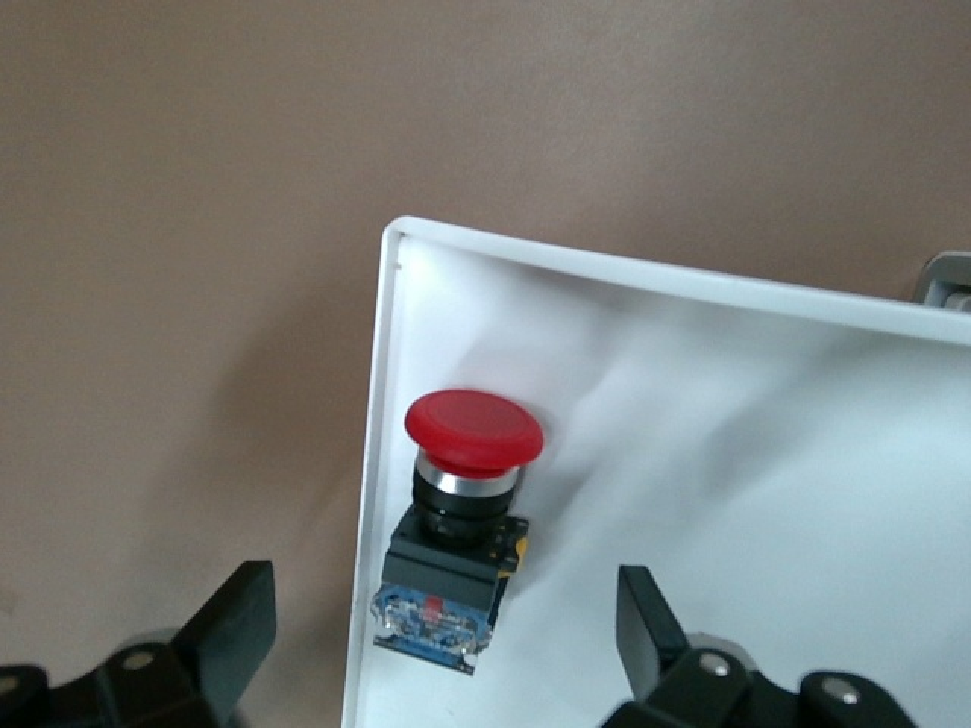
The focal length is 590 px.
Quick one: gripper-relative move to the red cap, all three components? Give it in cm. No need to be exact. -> Right by 1 cm, then up by 4 cm, then forward by 1 cm
